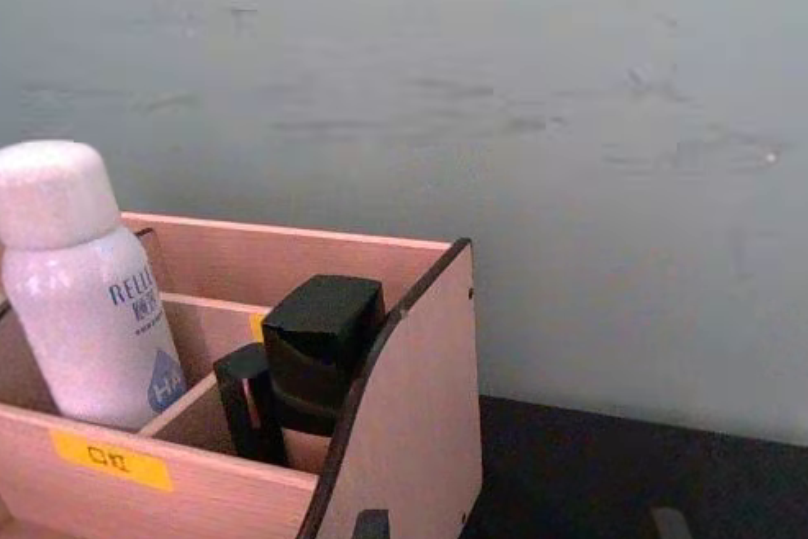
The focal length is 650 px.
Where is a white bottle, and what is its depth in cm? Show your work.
Location: (84, 295)
Endpoints: (18, 145), (143, 423)
Size in pixels = sqrt((143 - 18)**2 + (423 - 145)**2) = 305 px
Actual size ~ 10.1 cm
Distance from the camera = focal length * actual size / size in pixels = 650 * 10.1 / 305 = 21.5 cm
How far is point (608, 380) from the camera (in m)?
0.389
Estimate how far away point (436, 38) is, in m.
0.323
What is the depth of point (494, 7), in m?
0.308
